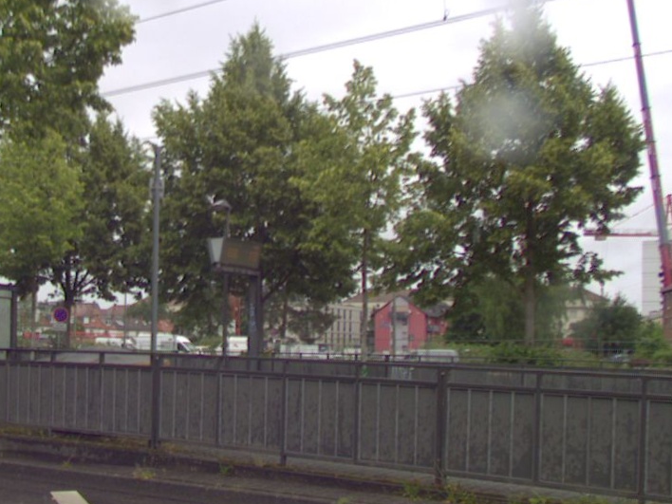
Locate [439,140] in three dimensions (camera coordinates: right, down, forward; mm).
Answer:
(3067, -3348, 31912)

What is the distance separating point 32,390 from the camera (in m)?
9.89

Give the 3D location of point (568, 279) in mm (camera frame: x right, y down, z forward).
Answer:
(7507, 959, 34969)

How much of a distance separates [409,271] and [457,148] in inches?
195

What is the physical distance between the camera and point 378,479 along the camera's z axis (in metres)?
8.12

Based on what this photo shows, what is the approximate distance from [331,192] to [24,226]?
9.46 meters

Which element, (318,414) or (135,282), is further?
(135,282)

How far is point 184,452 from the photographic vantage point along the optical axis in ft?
29.9

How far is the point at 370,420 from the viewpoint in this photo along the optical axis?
27.0 feet

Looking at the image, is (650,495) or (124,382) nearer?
(650,495)

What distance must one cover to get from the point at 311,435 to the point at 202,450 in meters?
1.43

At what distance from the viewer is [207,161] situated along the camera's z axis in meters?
34.1

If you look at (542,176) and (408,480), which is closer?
(408,480)

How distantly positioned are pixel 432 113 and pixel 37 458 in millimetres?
23577

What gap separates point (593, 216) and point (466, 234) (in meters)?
3.67

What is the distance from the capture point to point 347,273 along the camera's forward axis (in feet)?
118

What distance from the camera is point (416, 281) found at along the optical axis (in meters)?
33.4

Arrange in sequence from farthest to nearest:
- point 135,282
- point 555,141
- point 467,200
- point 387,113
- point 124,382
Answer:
point 135,282, point 467,200, point 555,141, point 387,113, point 124,382

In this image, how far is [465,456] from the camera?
782cm

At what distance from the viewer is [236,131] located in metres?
33.6

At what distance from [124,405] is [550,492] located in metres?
4.02

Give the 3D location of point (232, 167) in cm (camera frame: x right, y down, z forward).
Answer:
(-372, -297, 3434)

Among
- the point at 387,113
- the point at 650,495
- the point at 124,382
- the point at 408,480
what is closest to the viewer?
the point at 650,495
